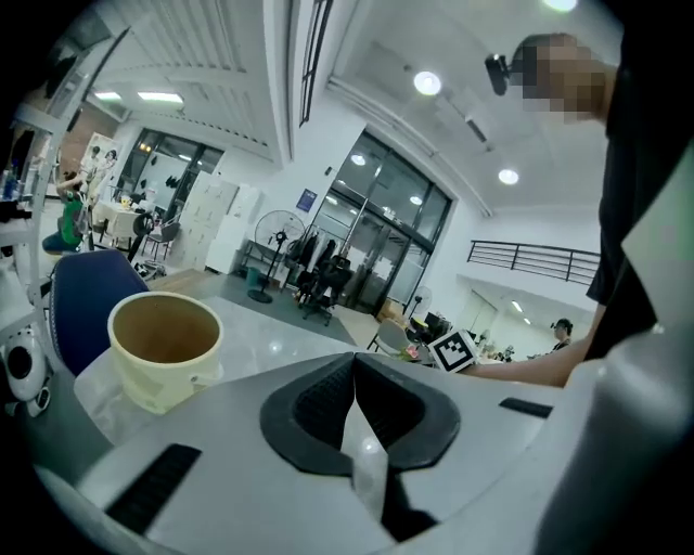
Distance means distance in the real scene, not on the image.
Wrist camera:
**Pixel (358,256) from pixel (492,229), distance? Reply in plain English.**
Close to 4.63 m.

**In this image, is pixel (453,147) over 1.8 m away from the camera? (Y/N)**
Y

**What's the depth of pixel (358,256) in this frame? Reply in plain English.**
About 4.16 m from the camera.

**How far is pixel (301,145) from pixel (337,274)? Reply in plain English.**
Roughly 3.00 m in a straight line.

**Hey, which is nearer the camera, pixel (301,145) or pixel (414,165)? Reply in plain English.**
Going with pixel (301,145).

**quick q: pixel (337,274) under 1 m from the cam? (Y/N)**
N

**Looking at this photo, what's the depth of pixel (492,229)? Reply in plain English.**
Estimated at 4.35 m.

